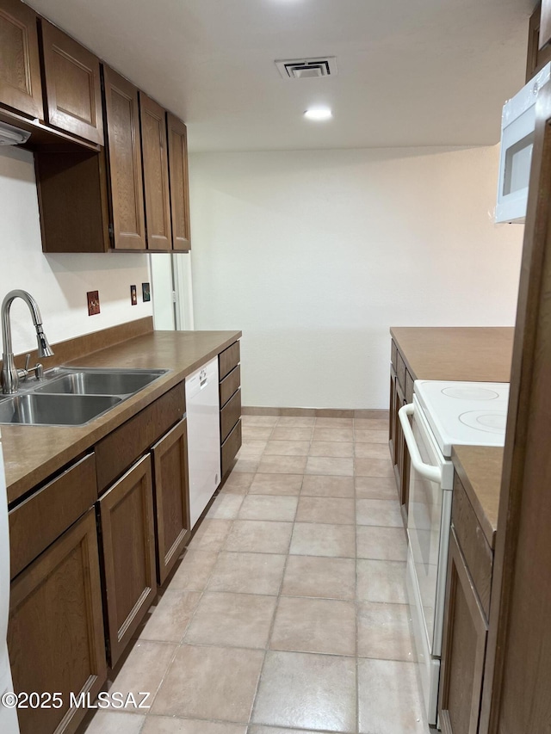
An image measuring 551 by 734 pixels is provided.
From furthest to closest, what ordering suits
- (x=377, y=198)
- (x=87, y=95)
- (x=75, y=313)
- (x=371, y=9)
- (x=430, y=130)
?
(x=377, y=198) → (x=430, y=130) → (x=75, y=313) → (x=87, y=95) → (x=371, y=9)

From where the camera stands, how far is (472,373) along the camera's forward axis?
229 centimetres

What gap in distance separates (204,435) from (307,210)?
94.4 inches

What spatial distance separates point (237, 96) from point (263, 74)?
0.37m

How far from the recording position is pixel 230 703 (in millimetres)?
1717

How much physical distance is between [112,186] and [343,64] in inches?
45.0

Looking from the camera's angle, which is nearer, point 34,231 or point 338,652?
point 338,652

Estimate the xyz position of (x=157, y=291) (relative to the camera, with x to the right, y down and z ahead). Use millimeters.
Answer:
(-996, -642, 4543)

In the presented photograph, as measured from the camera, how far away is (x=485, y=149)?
13.6 feet

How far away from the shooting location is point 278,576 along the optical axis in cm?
241

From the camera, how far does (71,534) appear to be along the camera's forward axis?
4.70 feet

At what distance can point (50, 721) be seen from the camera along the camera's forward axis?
4.44ft

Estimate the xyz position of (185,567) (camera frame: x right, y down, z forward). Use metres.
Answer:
(-0.42, 0.93, 2.49)

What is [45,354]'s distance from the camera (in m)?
1.87

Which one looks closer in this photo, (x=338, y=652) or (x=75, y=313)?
(x=338, y=652)

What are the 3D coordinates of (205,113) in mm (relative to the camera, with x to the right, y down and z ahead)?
(-408, -1476, 3113)

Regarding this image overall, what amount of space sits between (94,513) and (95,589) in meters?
0.22

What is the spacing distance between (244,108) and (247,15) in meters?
1.20

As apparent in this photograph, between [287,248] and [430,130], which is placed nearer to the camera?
[430,130]

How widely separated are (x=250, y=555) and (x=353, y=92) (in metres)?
2.37

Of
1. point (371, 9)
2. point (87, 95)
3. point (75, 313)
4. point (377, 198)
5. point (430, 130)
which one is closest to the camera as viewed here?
point (371, 9)

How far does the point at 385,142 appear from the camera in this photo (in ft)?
13.2

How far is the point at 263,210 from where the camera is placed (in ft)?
14.6
